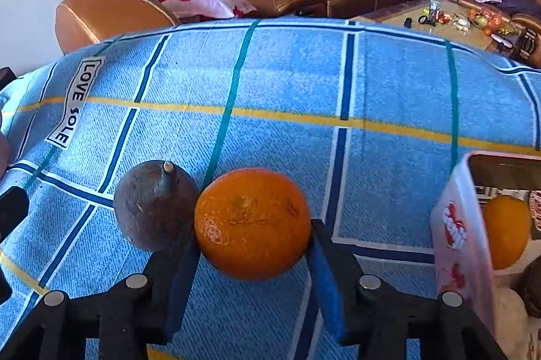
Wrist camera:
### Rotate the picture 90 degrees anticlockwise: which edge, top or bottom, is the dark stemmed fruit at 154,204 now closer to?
bottom

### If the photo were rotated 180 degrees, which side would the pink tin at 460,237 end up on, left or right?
left

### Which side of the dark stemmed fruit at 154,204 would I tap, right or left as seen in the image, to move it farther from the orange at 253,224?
right

